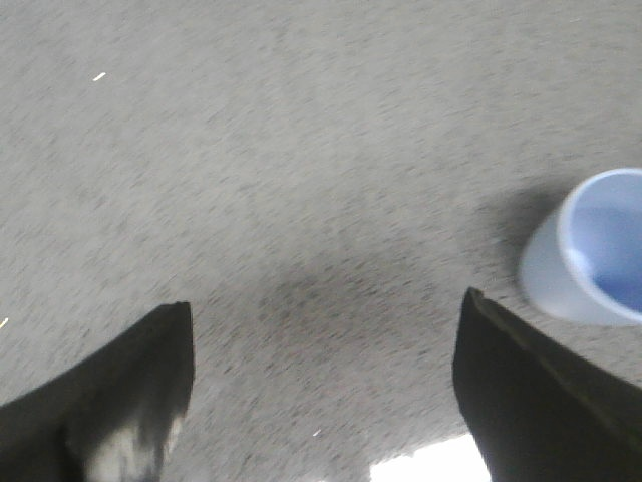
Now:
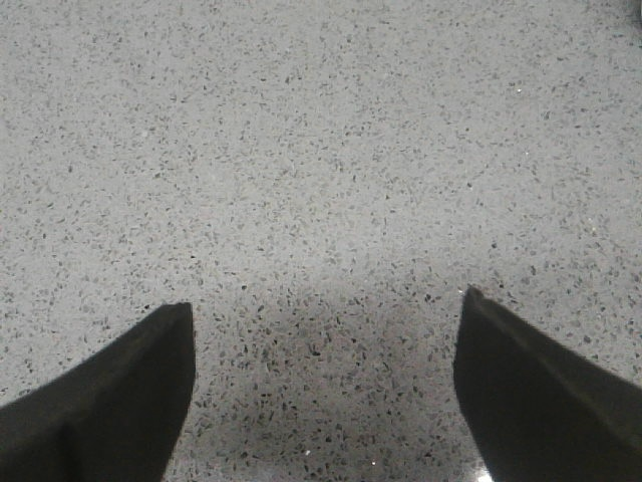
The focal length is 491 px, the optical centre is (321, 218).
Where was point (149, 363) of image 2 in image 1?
on the gripper
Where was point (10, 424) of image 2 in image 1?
on the gripper
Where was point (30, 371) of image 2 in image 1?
out of view
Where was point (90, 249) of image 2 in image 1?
out of view
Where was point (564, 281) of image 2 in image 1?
out of view
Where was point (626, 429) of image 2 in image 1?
on the gripper
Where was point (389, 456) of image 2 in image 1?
out of view
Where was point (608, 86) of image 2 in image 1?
hidden
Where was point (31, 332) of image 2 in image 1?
out of view
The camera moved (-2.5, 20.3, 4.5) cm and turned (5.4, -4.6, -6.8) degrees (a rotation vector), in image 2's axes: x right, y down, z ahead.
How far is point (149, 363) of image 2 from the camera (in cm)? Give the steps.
Match in image 1: it moves with the camera, so can't triangulate
Estimated depth ≈ 9.0 cm
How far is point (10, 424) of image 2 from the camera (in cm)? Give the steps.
Match in image 1: it moves with the camera, so can't triangulate
Estimated depth ≈ 6.5 cm
